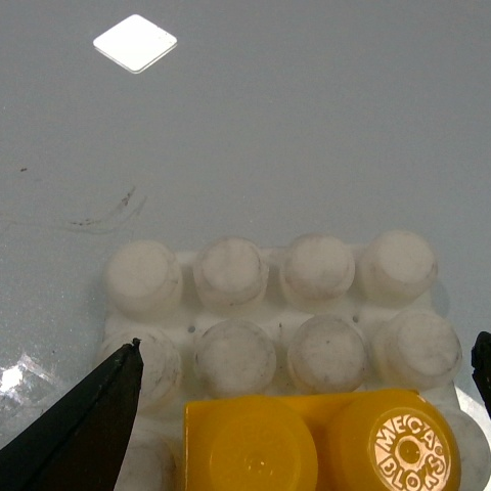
> How far do the arm's fingertips sit from the yellow block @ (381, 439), in inches? No need to be exact.
roughly 1 inch
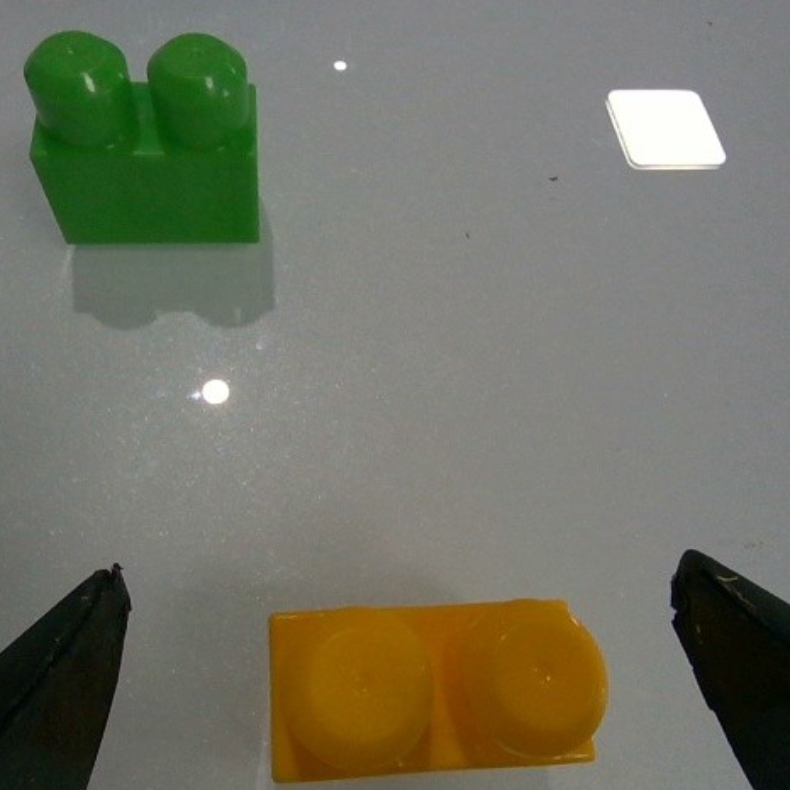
> How far do the arm's fingertips sit from the yellow block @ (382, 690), in inches? No need to be exact.
roughly 1 inch
